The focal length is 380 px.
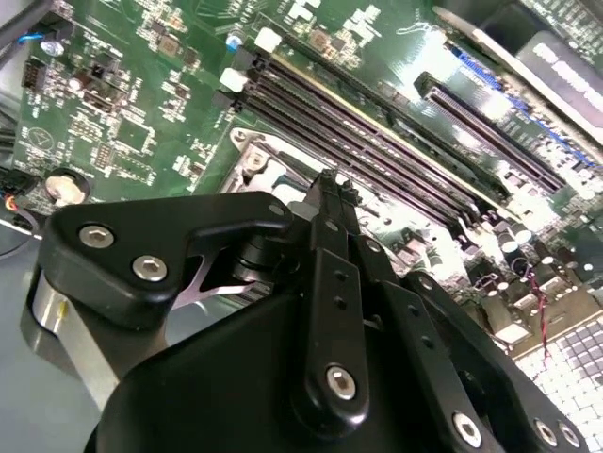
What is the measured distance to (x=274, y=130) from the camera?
0.18 meters

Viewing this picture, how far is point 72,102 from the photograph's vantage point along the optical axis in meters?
0.18

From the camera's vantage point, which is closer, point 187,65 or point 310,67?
point 310,67

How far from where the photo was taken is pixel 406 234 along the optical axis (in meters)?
0.22

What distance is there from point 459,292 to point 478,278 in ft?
0.08

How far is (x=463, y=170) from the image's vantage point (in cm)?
16.9

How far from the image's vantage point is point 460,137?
180mm

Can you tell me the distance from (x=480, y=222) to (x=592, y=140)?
0.10 meters

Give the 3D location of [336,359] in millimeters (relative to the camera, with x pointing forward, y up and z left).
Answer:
(67, -24, -7)

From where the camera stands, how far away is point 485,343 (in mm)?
99

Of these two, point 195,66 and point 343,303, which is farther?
point 195,66

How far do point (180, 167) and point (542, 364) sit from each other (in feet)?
0.77

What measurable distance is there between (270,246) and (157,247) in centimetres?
3.7

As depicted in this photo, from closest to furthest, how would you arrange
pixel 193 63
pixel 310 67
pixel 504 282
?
pixel 310 67 → pixel 193 63 → pixel 504 282

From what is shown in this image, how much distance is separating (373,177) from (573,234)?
0.412 feet

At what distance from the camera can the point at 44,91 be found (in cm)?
17.3

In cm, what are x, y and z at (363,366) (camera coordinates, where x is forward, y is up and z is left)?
(6.8, -2.6, -1.2)

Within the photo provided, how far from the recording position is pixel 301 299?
0.286 feet

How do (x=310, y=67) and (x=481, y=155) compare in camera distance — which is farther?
(x=481, y=155)

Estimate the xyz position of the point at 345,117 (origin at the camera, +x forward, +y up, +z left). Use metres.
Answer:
(0.171, 0.049, -0.021)

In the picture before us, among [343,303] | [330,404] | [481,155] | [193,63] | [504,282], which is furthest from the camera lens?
[504,282]

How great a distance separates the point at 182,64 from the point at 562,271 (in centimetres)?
23.7

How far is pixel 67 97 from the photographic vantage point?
0.572 feet
